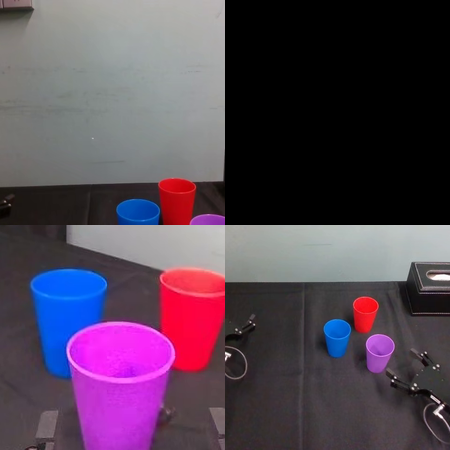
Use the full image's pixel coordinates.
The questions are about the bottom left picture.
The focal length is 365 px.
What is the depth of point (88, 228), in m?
1.02
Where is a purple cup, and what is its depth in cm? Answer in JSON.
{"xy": [121, 394], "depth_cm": 19.1}
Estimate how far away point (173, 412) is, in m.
0.29
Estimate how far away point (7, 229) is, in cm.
77.0
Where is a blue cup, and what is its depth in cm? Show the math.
Pixel: (68, 319)
Opposite edges: (38, 328), (102, 315)
Apparent size = sqrt((102 - 38)^2 + (328 - 315)^2) = 65 px
Real size: about 5.5 cm
Distance = focal length * real size / apparent size = 365 * 5.5 / 65 = 30.9 cm
